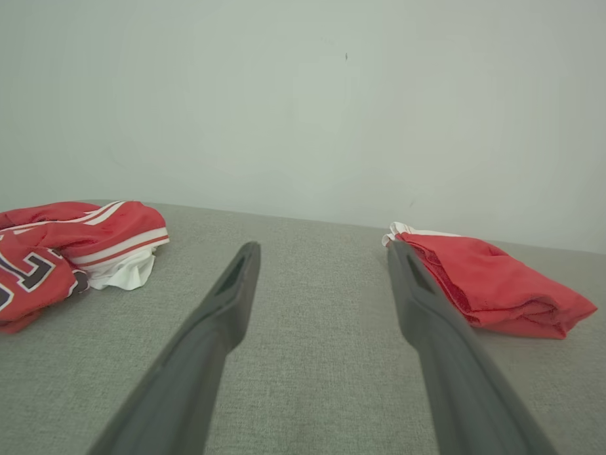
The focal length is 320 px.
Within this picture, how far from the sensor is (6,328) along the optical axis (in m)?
0.23

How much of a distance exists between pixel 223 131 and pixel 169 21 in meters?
0.19

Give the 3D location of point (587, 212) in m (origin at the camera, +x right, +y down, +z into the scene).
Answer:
(0.631, -0.035, 0.649)

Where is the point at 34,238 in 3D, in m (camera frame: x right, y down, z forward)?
(-0.216, 0.009, 0.258)

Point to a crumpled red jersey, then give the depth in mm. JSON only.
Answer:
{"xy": [18, 268], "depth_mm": 234}

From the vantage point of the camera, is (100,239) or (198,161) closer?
(100,239)

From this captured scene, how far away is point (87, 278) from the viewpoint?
0.29 metres

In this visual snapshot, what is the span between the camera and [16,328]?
0.23 m

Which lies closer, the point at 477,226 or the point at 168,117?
the point at 168,117

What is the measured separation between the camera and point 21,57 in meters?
0.54

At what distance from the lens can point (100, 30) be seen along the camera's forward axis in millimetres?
530

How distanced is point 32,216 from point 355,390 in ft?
1.11

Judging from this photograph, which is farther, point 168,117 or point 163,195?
point 163,195

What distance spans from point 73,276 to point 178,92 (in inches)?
16.32

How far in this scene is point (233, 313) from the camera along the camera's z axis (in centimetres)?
8.1

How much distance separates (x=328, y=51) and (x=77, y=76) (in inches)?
17.04

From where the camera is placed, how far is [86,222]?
323mm

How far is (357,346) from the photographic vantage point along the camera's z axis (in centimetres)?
25.1
